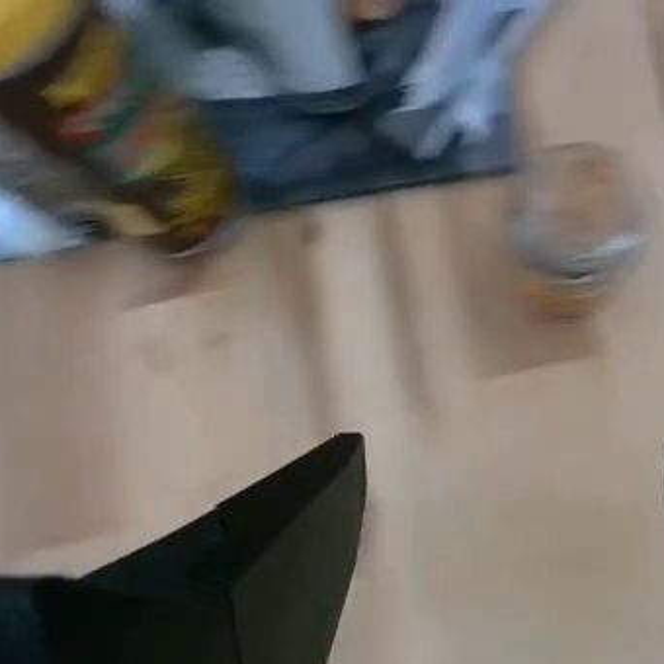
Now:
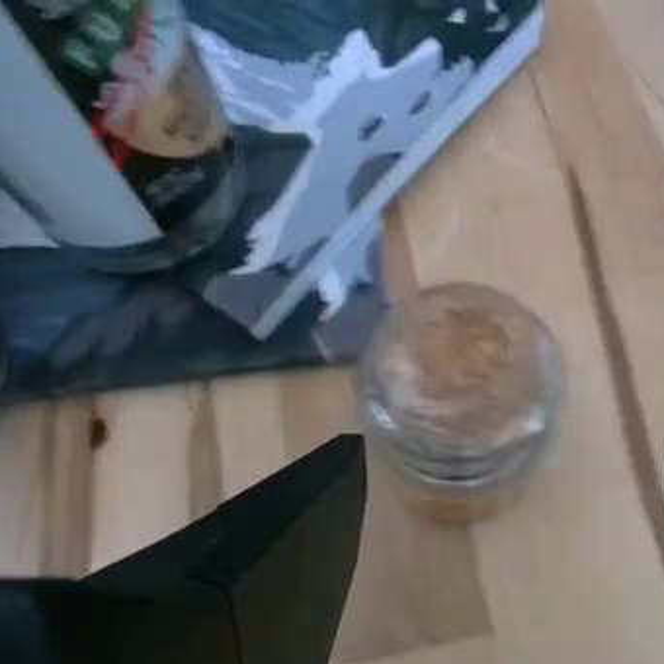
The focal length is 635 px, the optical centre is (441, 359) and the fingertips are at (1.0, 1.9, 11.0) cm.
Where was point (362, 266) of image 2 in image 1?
[498, 101]
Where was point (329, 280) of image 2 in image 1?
[469, 113]
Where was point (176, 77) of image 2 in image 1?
out of view
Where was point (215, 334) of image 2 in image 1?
[389, 158]
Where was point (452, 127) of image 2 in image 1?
out of view
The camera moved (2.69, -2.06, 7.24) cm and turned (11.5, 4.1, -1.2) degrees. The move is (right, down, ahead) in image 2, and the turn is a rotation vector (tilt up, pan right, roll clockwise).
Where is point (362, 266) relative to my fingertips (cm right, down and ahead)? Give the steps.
Same point in image 1: (498, 101)
Lens distortion: small
Without the rotation = (498, 101) rotated by (-11.5, -4.1, 1.2) degrees = (454, 241)
Shift in x = 454 - 362 = 92 px
Pixels from centre = 454 - 441 = 13 px
Depth = (focal length * move right - pixels from centre * move ahead) / shift = (635 * 2.69 - 13 * 7.24) / 92 = (1708.15 - 94.12) / 92 = 1614.03 / 92 = 17.5 cm
Right of the camera = (x - centre x) * depth / focal length = (362 - 441) * 17.5 / 635 = -2.2 cm
Down from the camera = (y - centre y) * depth / focal length = (266 - 359) * 17.5 / 635 = -2.6 cm
From the fingertips = (right, down, depth) - fingertips = (-2.2, -2.6, 17.5) - (1.0, 1.9, 11.0) = (-3.2, -4.5, 6.5) cm
Between the fingers? no
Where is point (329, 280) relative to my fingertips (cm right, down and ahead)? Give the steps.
Same point in image 1: (469, 113)
Lens distortion: small
Without the rotation = (469, 113) rotated by (-11.5, -4.1, 1.2) degrees = (427, 251)
Shift in x = 427 - 329 = 98 px
Pixels from centre = 427 - 441 = -14 px
Depth = (focal length * move right - pixels from centre * move ahead) / shift = (635 * 2.69 - (-14) * 7.24) / 98 = (1708.15 - (-101.36)) / 98 = 1809.51 / 98 = 18.5 cm
Right of the camera = (x - centre x) * depth / focal length = (329 - 441) * 18.5 / 635 = -3.3 cm
Down from the camera = (y - centre y) * depth / focal length = (280 - 359) * 18.5 / 635 = -2.3 cm
From the fingertips = (right, down, depth) - fingertips = (-3.3, -2.3, 18.5) - (1.0, 1.9, 11.0) = (-4.3, -4.2, 7.5) cm
Between the fingers? no
